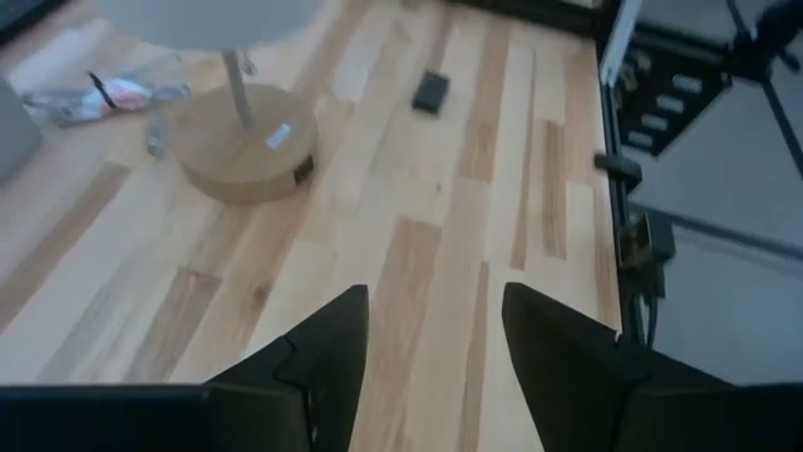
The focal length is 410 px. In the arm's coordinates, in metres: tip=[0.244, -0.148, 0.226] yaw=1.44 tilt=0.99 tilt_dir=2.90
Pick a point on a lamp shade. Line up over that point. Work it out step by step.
Lamp shade: pixel (180, 24)
Spot straight below the gripper: (363, 446)
Gap right in the image: about -0.141 m
Gap up in the image: about 0.197 m
Image right, in the arm's axes = (cos(yaw), sin(yaw)) = (cos(1.44), sin(1.44)) = (0.130, 0.991)
Image up, in the arm's axes = (-sin(yaw), cos(yaw)) = (-0.991, 0.130)
Move = gap right * image right + gap up * image up = -0.141 * (0.130, 0.991) + 0.197 * (-0.991, 0.130) = (-0.214, -0.114) m
Target = tip + move = (0.244, -0.148) + (-0.214, -0.114) = (0.030, -0.262) m
Distance to move = sqrt((-0.214)^2 + (-0.114)^2) = 0.242 m
Lined up to begin with (within 0.02 m)? 0.242 >= 0.02, so no
